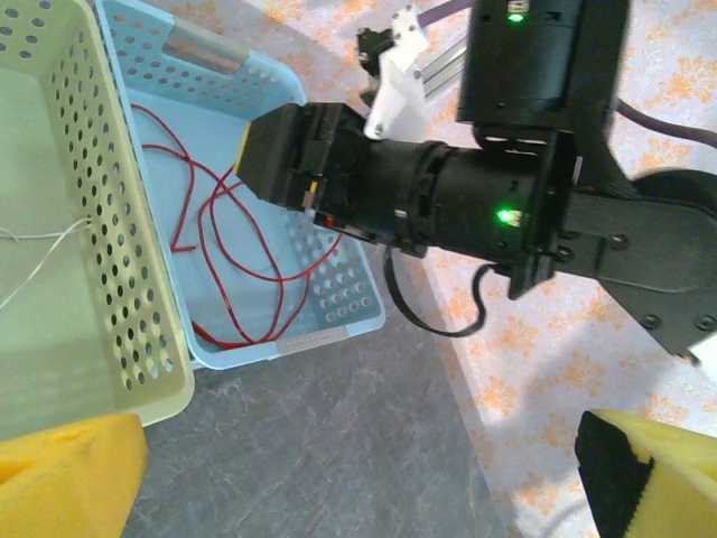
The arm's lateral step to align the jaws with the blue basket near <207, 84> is 0.153 m left.
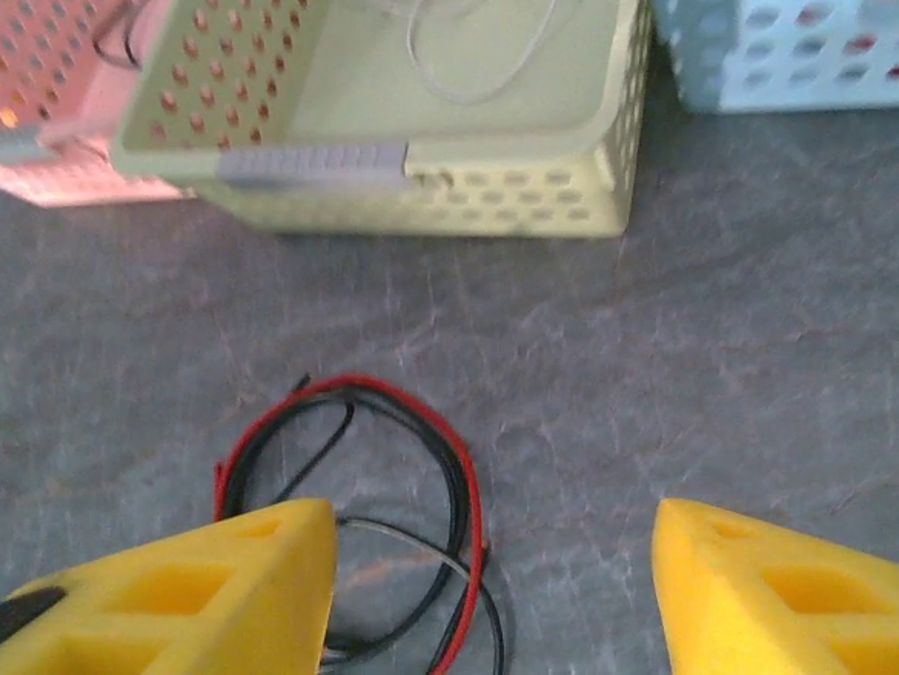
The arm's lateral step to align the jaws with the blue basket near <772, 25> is 0.088 m right.
